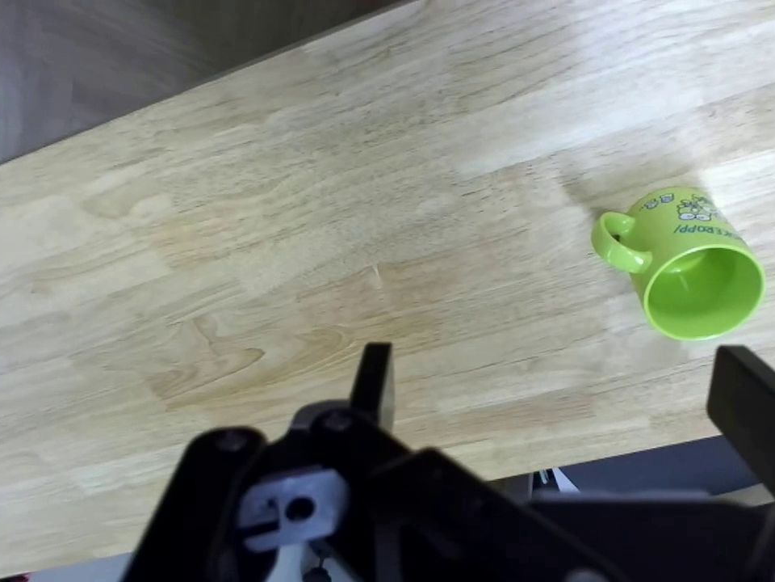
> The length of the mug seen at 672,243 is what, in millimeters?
about 123mm
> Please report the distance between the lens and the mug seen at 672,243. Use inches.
about 16.7in
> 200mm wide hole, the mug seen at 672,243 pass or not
yes
